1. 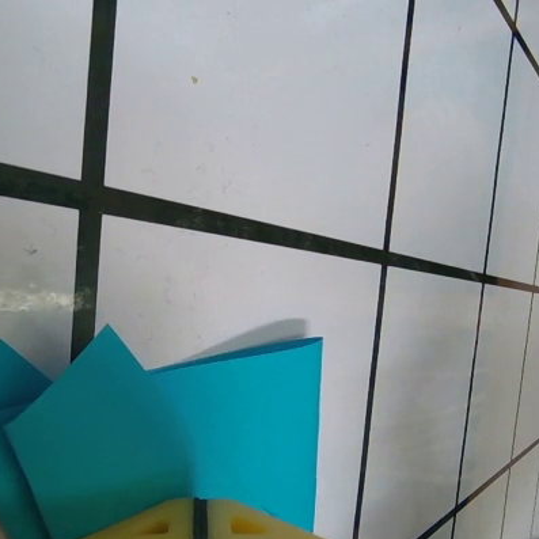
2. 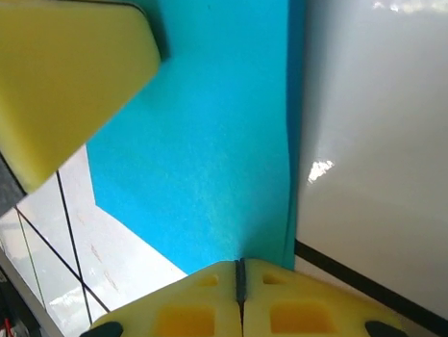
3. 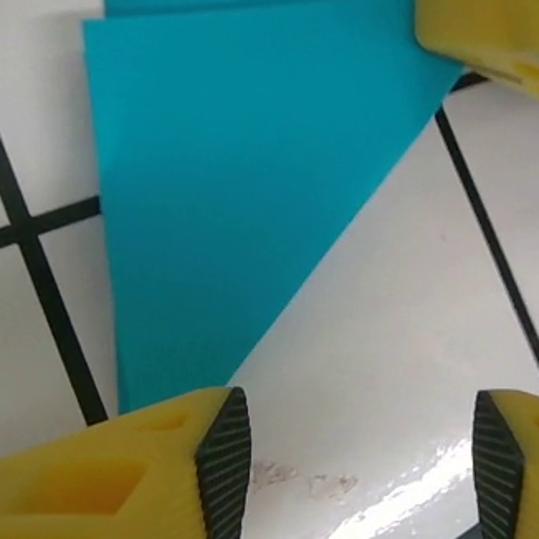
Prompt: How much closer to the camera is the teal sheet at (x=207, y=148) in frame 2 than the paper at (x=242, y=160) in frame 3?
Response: 4.5 centimetres

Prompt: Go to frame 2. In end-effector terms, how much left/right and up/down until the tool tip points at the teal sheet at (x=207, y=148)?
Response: left 0.8 centimetres, up 3.1 centimetres

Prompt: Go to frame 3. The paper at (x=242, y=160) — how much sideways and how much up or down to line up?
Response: left 2.4 centimetres, up 1.6 centimetres

